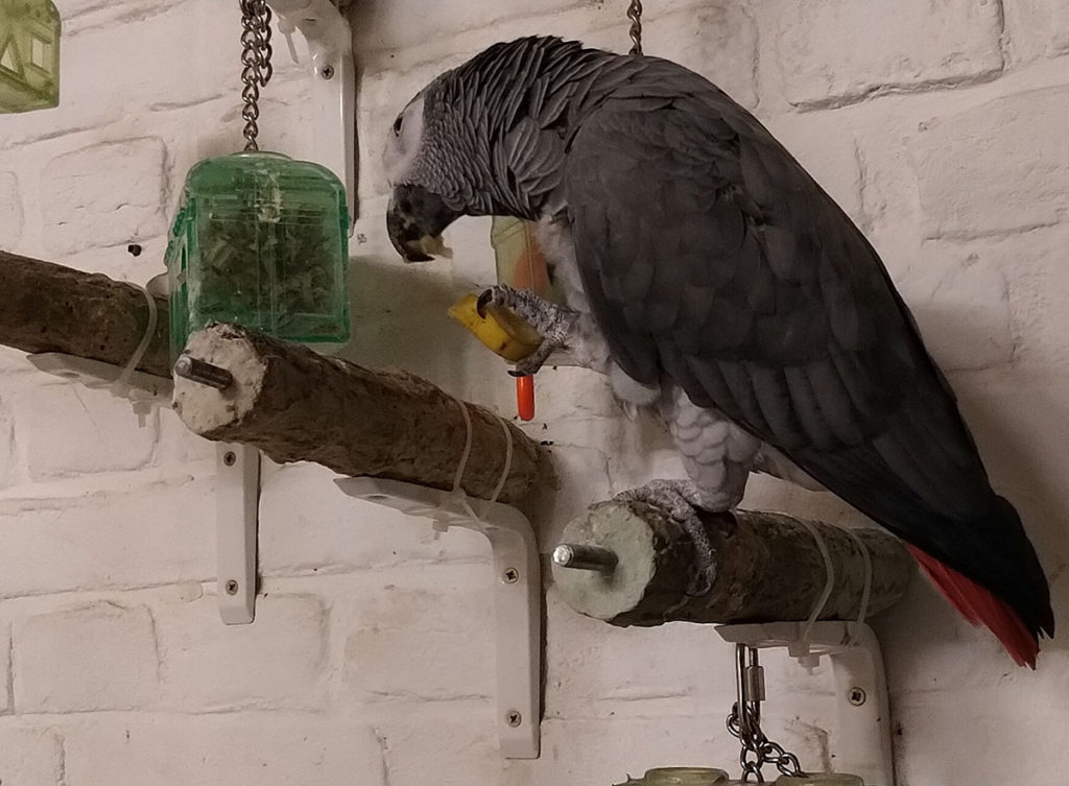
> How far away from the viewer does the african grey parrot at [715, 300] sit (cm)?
68.4 centimetres
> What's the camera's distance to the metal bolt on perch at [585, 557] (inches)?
25.0 inches
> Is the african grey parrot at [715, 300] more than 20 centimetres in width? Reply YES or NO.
NO
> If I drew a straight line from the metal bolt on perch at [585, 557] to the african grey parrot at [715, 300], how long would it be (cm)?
11.6 centimetres
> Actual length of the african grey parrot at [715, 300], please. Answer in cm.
30.6 centimetres
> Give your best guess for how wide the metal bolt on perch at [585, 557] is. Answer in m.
0.008 metres
